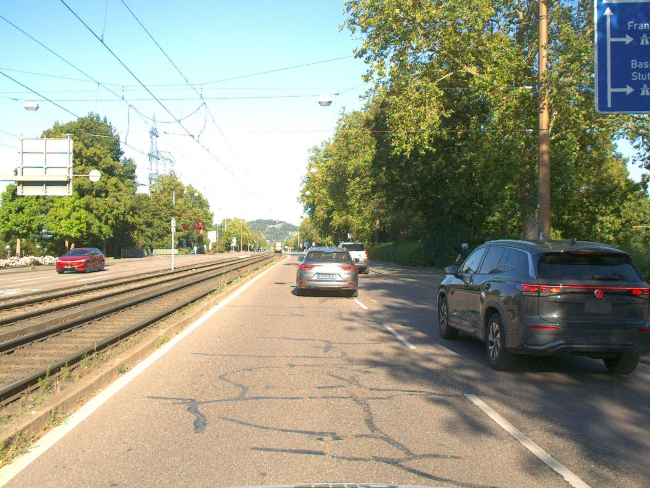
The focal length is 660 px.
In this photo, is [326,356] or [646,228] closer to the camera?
[326,356]

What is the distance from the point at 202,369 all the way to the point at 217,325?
4.50 m

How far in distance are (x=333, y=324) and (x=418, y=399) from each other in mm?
6435

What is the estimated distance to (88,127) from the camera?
7405 cm

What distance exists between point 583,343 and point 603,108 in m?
10.5

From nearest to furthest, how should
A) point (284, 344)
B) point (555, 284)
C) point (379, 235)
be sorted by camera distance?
point (555, 284) → point (284, 344) → point (379, 235)

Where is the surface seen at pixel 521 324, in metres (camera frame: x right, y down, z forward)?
(2.31, 0.90, 7.77)

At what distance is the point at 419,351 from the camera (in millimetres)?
9854

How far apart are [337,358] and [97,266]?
120 ft

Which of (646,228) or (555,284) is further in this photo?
(646,228)

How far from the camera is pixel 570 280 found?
710cm

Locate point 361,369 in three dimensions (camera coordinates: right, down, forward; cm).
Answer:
(46, 151, 826)

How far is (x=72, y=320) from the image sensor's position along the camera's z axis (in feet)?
48.9

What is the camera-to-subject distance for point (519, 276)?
8178mm

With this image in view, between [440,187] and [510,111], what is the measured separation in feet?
45.9

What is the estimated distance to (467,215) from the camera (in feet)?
117

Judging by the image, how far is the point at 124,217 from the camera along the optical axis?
72.6m

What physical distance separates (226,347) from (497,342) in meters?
3.90

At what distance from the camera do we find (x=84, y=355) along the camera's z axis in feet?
31.0

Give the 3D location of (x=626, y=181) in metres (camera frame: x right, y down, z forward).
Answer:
(16.71, -3.31, 36.74)

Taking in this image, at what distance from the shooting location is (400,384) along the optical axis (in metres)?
7.55

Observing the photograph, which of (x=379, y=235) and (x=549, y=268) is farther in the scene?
(x=379, y=235)

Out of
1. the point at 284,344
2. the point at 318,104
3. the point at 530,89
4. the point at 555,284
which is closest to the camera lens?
the point at 555,284
